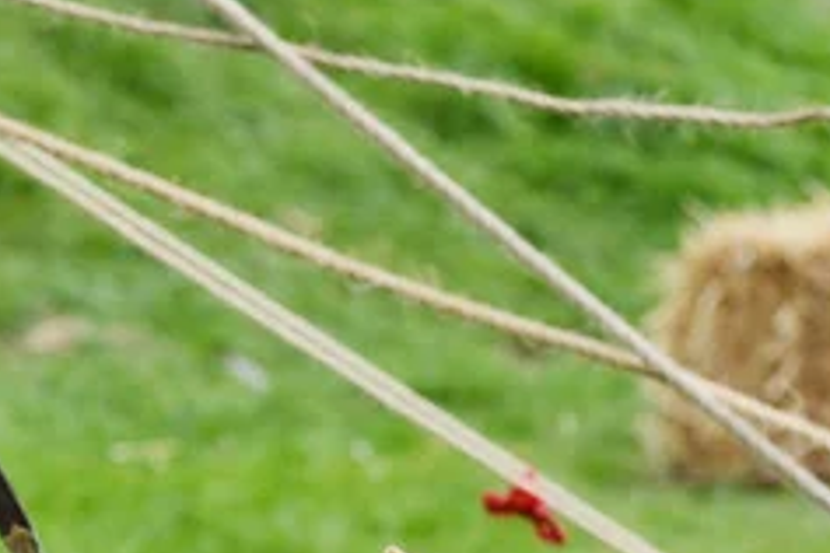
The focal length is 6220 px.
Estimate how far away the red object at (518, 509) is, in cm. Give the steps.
Endpoints: (482, 494), (567, 537)
Actual span ≈ 7.1 cm
Span in the image = √((567 - 482)² + (537 - 494)²) = 95 px
Distance from the camera = focal length × actual span / span in the image = 6220 × 7.1 / 95 = 464.9 cm
